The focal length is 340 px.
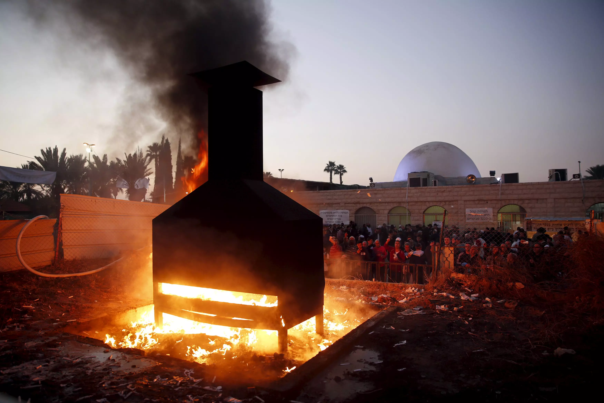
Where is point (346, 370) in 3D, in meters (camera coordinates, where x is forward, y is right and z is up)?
(4.06, 0.52, -2.00)

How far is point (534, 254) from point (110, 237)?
1222cm

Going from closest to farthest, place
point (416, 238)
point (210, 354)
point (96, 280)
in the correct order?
1. point (210, 354)
2. point (96, 280)
3. point (416, 238)

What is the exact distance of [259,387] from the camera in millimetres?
3539

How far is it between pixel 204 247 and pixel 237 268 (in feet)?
2.15

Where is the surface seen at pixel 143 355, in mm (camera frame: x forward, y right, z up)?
(4387, -2022, -1972)

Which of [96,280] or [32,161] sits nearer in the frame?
[96,280]

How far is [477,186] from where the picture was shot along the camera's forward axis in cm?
2106

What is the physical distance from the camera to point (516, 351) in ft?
14.5

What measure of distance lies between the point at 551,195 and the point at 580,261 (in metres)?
16.4

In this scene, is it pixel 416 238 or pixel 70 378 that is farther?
pixel 416 238

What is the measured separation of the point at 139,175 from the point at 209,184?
25.8 metres

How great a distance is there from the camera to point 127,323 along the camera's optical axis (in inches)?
249

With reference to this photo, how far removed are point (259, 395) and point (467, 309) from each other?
176 inches

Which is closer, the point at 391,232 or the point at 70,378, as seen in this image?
the point at 70,378

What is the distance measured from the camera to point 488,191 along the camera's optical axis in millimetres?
20766

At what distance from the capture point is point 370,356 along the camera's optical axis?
4445 millimetres

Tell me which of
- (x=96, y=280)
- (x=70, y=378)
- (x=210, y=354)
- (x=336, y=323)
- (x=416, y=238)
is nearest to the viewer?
(x=70, y=378)

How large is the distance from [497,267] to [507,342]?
107 inches

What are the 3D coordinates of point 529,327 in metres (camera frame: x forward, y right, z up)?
(5.24, 3.47, -1.92)

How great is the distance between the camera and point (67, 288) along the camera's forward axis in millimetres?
8211

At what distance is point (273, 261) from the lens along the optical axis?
15.5 feet

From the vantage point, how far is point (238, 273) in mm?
4914
